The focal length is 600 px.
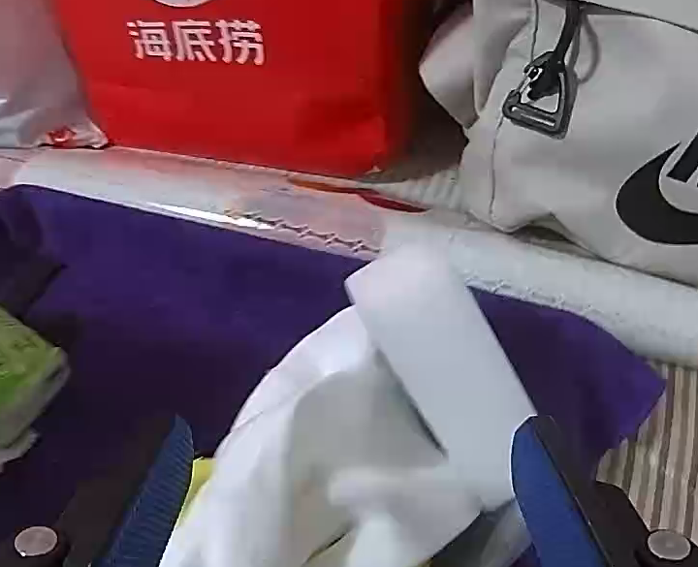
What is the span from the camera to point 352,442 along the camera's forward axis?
16.9cm

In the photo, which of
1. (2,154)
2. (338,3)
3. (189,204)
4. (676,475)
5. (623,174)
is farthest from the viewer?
(2,154)

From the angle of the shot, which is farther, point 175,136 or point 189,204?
point 175,136

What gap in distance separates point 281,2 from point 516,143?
5.52 inches

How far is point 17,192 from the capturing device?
1.063ft

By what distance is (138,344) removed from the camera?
0.283 meters

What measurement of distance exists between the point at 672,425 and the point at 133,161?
0.331 m

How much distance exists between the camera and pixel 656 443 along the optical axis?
0.236m

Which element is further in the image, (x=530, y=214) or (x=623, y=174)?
(x=530, y=214)

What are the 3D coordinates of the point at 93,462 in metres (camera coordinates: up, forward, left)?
(-0.079, 0.239, 0.113)

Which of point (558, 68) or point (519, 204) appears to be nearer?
point (558, 68)

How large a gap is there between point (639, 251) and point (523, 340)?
0.258 feet

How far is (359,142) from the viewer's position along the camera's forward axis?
0.339 m

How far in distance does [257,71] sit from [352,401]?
0.719 feet

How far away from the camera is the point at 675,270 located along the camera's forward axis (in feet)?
0.828

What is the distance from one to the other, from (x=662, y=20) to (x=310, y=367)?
208 mm

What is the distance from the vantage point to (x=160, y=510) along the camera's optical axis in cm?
9.0

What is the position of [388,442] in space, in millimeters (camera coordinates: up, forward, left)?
(-48, 177, -12)

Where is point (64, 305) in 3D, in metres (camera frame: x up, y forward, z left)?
(-0.013, 0.303, 0.156)

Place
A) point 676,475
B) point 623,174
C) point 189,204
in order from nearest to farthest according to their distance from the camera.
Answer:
point 676,475, point 623,174, point 189,204

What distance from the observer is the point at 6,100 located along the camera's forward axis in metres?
0.369

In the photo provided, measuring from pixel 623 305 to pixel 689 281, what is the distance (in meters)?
0.041

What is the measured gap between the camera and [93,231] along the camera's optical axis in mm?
313
